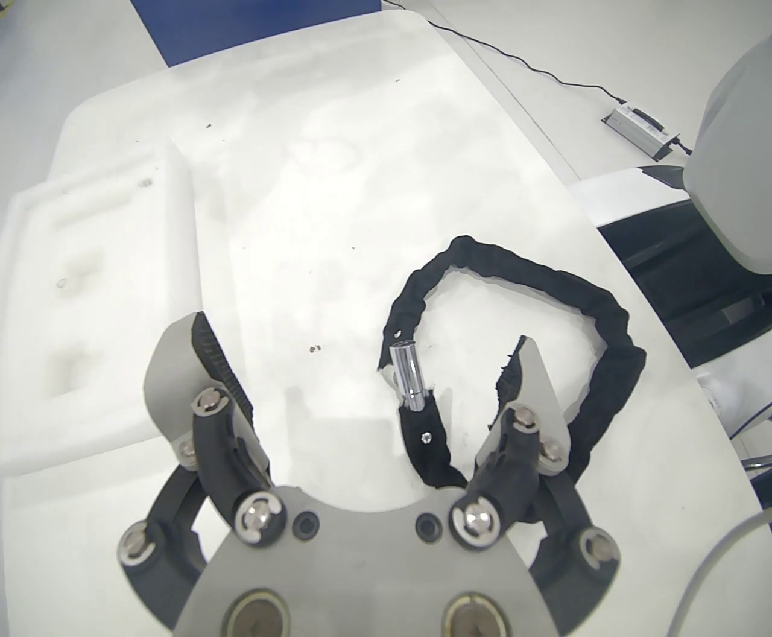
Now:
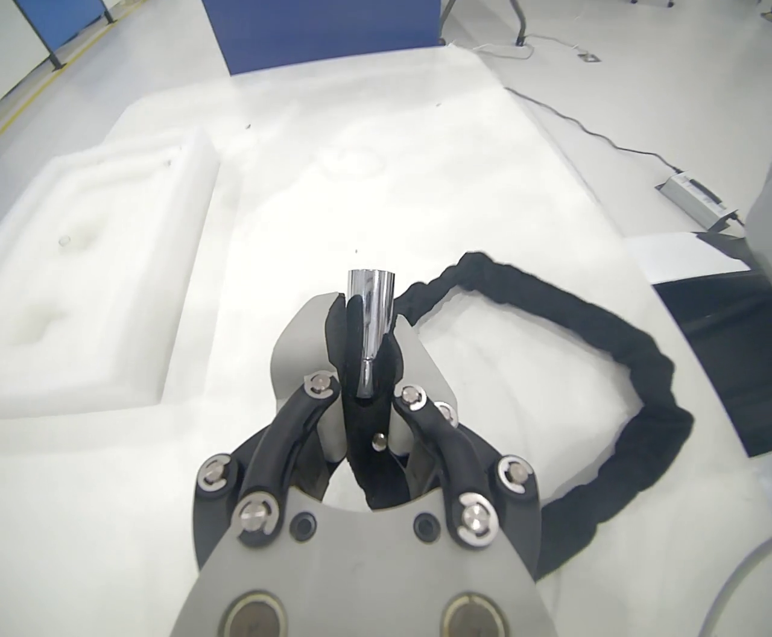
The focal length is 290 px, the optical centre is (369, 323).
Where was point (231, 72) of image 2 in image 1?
[169, 63]
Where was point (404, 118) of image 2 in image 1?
[367, 99]
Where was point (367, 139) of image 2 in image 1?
[335, 127]
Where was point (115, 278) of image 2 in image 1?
[136, 313]
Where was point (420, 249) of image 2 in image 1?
[410, 237]
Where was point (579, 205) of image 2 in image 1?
[541, 175]
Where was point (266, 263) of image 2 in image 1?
[272, 271]
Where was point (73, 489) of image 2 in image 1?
hidden
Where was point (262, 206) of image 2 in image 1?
[250, 214]
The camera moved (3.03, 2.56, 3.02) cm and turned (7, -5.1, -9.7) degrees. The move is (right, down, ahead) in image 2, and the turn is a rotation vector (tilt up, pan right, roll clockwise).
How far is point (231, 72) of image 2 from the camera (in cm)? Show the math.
Match in image 1: (169, 63)
Lens distortion: too large to triangulate
Depth by eye ~ 53.3 cm
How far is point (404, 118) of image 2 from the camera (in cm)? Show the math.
Match in image 1: (367, 99)
Lens distortion: too large to triangulate
Depth by eye ~ 36.0 cm
